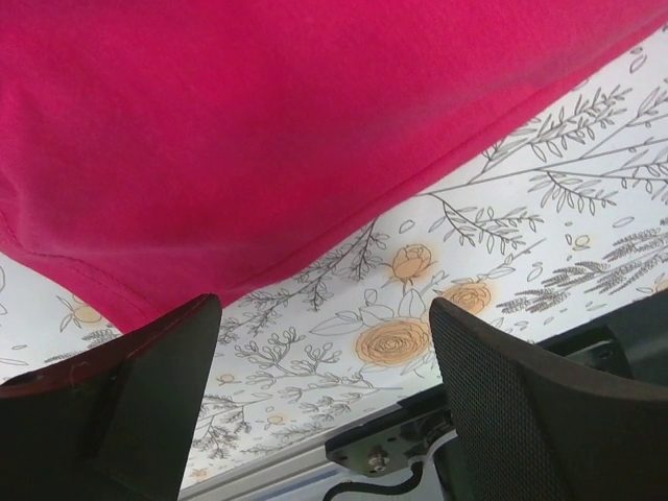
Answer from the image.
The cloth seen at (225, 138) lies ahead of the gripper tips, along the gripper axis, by 2.6 cm.
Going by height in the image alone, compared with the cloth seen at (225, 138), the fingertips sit lower.
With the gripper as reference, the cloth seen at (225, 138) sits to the left.
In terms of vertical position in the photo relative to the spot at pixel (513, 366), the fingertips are further up.
